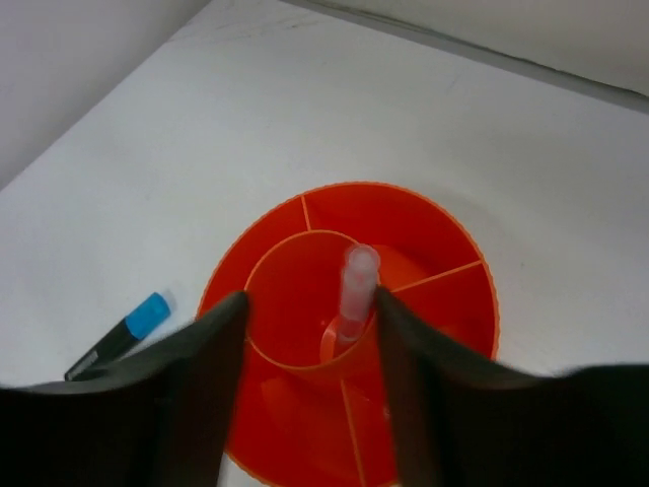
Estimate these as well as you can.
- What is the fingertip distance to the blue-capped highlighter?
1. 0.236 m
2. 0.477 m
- 1
